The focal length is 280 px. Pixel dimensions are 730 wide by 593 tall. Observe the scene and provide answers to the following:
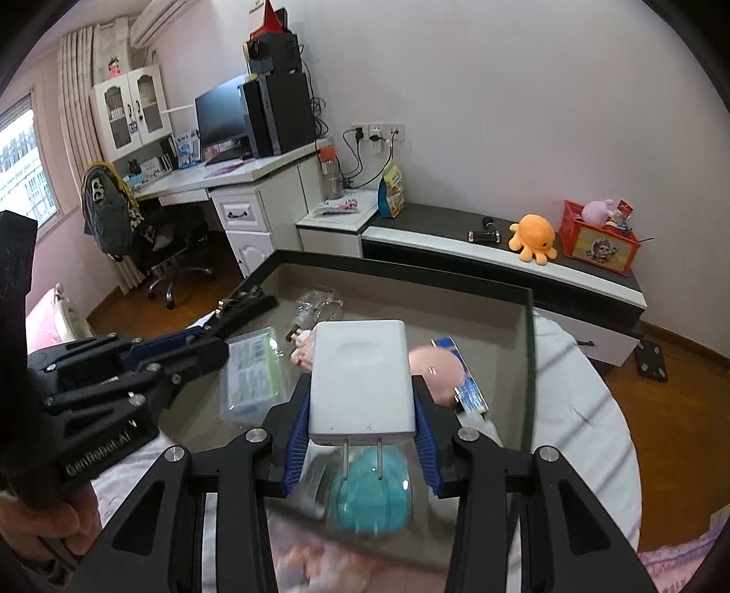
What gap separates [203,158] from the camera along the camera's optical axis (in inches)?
60.76

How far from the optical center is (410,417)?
3.75 inches

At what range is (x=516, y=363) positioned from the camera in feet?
0.70

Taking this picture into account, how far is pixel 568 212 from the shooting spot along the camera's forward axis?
832 mm

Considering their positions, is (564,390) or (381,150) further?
(381,150)

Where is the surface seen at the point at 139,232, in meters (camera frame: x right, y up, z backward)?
(-1.263, 0.459, -1.200)

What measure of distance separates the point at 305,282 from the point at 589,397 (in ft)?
1.09

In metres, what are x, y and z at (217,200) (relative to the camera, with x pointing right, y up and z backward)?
(-0.603, 0.475, -1.018)

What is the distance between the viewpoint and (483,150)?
93.8 centimetres

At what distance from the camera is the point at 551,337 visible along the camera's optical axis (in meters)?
0.25

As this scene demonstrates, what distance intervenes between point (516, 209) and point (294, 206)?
0.96 meters

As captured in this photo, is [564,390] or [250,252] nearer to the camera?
[564,390]

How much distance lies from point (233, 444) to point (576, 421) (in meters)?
0.26

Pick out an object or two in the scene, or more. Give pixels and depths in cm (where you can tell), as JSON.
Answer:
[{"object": "clear plastic case", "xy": [253, 374]}, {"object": "white plug-in charger", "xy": [361, 377], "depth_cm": 10.6}, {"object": "glass-walled box", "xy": [529, 365]}]

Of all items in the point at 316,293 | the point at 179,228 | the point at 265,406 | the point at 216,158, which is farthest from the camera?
the point at 179,228

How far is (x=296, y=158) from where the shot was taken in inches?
40.73

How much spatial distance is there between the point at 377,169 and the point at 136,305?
1.92 meters

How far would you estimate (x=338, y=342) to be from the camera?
11.5cm
